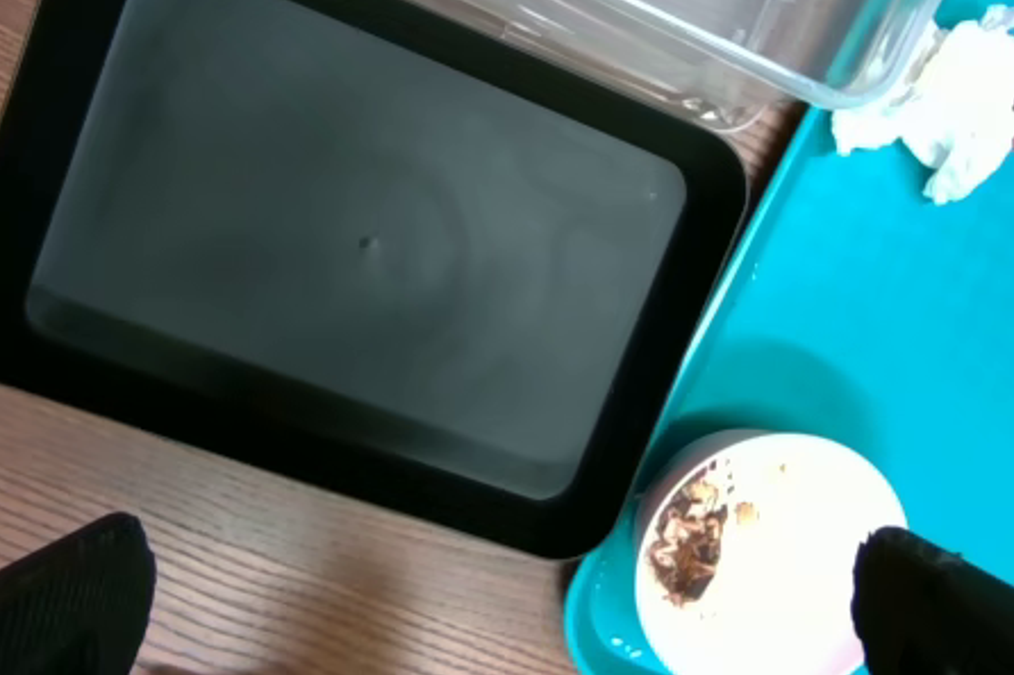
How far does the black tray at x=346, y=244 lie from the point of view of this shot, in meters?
Approximately 0.316 meters.

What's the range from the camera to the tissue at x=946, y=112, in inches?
Roughly 12.3 inches from the viewpoint.

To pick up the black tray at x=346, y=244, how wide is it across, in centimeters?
It measures about 28.0 centimeters.

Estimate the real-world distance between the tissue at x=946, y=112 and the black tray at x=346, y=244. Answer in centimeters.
Roughly 26.2 centimeters.

